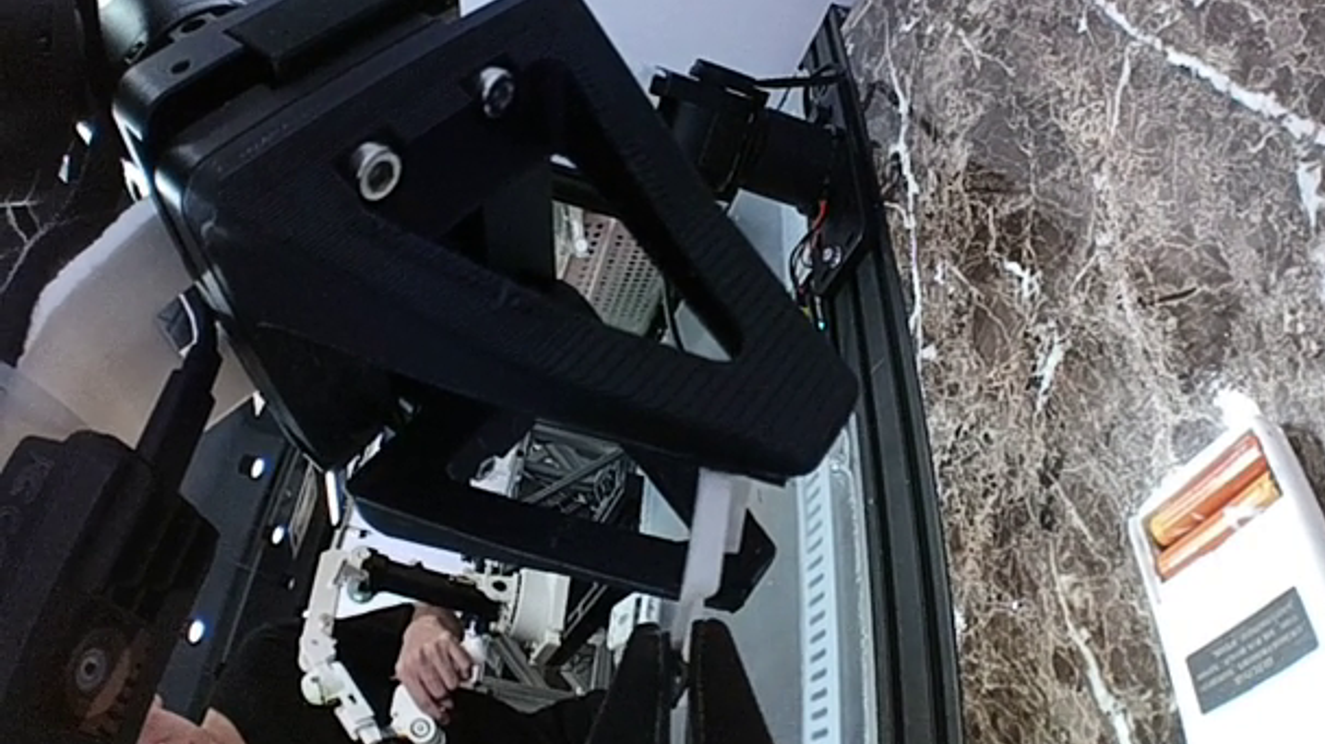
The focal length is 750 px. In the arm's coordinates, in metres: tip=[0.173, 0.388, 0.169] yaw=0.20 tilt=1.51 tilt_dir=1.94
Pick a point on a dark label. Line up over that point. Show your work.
Dark label: at (1273, 636)
Spot straight below the gripper: (680, 652)
Gap right in the image ≈ 0.008 m
Gap up in the image ≈ 0.004 m
Image right, in the arm's axes = (cos(yaw), sin(yaw)) = (cos(0.20), sin(0.20)) = (0.980, 0.199)
Image up, in the arm's axes = (-sin(yaw), cos(yaw)) = (-0.199, 0.980)
Move = gap right × image right + gap up × image up = 0.008 × (0.980, 0.199) + 0.004 × (-0.199, 0.980) = (0.007, 0.006) m
Goal = tip + move = (0.173, 0.388) + (0.007, 0.006) = (0.180, 0.394) m
Distance to move = √(0.007² + 0.006²) = 0.009 m
Lined up before moving (within 0.02 m)? 0.009 < 0.02, so yes
